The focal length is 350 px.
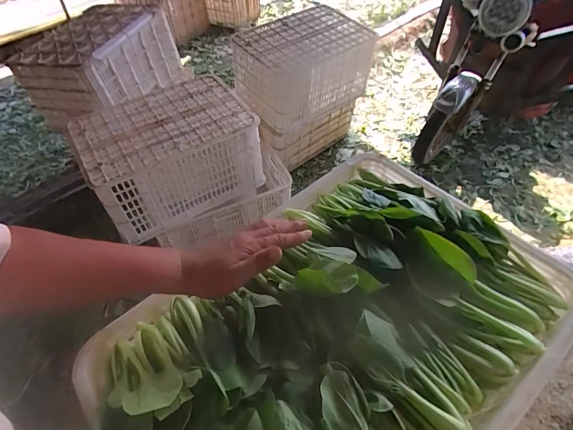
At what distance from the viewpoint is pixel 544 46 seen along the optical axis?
5.587ft

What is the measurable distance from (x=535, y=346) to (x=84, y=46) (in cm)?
159.8

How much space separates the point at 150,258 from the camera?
422mm

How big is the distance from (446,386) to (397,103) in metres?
2.339

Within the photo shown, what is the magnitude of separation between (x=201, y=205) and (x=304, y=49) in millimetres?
829

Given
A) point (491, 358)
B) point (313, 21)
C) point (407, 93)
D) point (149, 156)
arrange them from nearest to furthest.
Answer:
point (491, 358) < point (149, 156) < point (313, 21) < point (407, 93)

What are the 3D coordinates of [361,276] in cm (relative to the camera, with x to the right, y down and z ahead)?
(9.9, 8.2, 46.7)

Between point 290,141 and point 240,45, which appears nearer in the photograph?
point 240,45

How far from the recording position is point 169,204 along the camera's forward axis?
4.078ft

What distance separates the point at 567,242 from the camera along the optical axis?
5.318 ft

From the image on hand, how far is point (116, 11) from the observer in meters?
1.448

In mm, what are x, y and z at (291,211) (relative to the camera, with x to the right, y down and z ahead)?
(8, -5, 592)

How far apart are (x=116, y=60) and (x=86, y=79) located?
158mm

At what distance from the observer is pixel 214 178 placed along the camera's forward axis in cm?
130.0

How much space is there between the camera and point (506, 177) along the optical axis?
1959mm

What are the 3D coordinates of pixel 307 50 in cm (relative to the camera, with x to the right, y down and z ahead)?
(9.2, -73.1, 156.8)

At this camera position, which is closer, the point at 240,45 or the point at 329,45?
the point at 240,45

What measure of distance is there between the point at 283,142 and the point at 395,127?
1.015 meters

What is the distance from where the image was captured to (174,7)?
7.374 feet

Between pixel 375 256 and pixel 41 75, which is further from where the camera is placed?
pixel 41 75

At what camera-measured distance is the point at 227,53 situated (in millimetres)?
2514

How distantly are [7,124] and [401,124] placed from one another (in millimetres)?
2481

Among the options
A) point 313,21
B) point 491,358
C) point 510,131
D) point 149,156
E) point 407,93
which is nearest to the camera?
point 491,358
